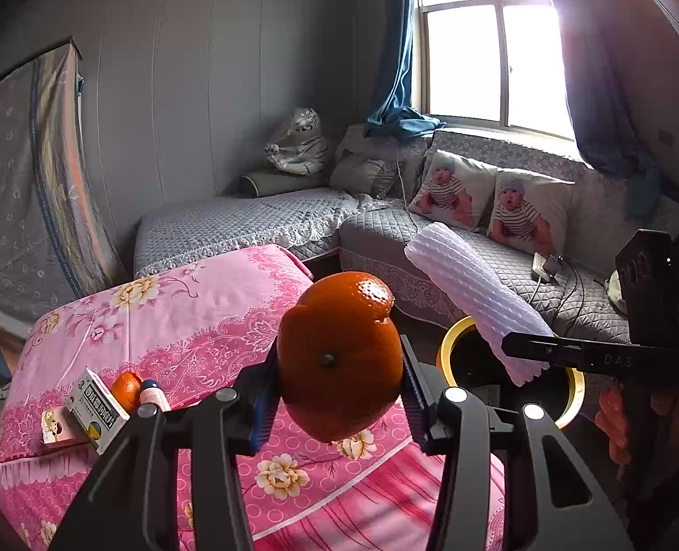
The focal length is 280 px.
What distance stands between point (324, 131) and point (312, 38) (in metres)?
0.891

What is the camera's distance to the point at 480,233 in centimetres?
115.5

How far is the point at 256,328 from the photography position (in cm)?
39.6

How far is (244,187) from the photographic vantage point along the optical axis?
5.851 ft

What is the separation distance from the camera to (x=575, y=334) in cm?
57.3

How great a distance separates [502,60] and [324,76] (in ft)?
4.721

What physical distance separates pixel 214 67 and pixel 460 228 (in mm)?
1876

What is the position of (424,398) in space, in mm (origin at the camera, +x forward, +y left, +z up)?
(77, -27, -39)

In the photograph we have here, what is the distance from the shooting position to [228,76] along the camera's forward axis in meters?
1.440

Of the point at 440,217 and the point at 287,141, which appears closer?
the point at 440,217

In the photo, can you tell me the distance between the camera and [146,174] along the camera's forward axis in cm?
139.5

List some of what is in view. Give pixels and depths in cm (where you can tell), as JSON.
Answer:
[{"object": "pink floral bed", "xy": [199, 321], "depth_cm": 41.1}, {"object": "peeled-open orange", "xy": [338, 357], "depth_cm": 8.7}, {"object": "little bottle", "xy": [153, 395], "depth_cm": 25.7}, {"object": "small box", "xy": [98, 406]}]

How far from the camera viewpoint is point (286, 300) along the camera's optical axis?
0.451 meters

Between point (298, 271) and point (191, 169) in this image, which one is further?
point (191, 169)

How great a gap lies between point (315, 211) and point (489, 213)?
86.0cm

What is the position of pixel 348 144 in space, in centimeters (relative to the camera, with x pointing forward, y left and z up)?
(192.4, -6.8, 98.8)

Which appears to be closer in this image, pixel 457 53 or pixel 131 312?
pixel 131 312

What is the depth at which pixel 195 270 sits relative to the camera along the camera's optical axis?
55.5 centimetres
